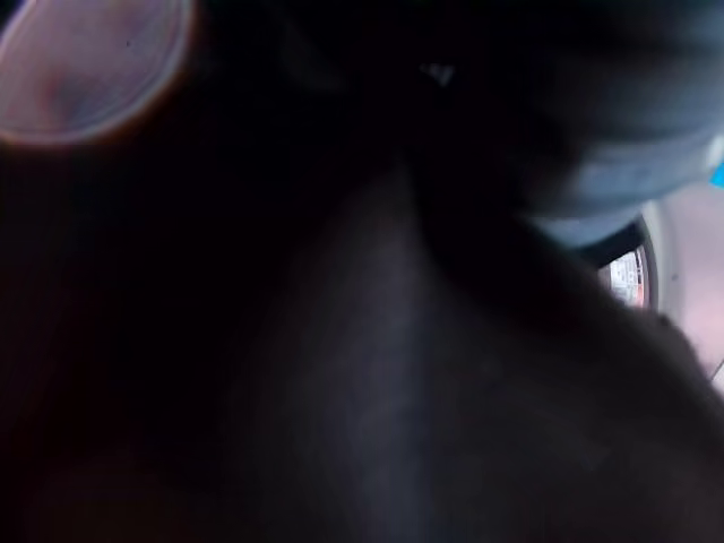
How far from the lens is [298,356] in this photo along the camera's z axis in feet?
0.272

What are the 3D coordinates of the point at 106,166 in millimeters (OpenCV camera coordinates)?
(-75, -36, 101)

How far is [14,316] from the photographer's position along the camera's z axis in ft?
0.256

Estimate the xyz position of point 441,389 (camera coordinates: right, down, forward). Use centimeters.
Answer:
(1.4, 1.9, 6.8)

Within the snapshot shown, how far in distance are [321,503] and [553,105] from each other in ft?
0.289

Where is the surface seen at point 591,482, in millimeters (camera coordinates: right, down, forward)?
(45, 38, 72)

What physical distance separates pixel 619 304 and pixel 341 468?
2.62 inches

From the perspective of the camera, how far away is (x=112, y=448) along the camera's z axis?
70 mm

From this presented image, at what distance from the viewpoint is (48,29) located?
0.320 ft

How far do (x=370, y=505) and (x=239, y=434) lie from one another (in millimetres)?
31

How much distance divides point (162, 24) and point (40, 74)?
0.139 ft

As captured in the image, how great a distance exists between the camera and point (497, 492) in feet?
0.233

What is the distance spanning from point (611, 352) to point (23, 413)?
4.42 inches

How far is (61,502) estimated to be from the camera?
6.9 cm

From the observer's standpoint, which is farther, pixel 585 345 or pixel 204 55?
pixel 204 55

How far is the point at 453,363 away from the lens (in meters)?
0.067

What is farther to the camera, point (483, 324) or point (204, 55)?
point (204, 55)

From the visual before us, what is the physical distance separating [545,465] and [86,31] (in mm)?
153

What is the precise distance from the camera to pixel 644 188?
76mm

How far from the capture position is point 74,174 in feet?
0.339
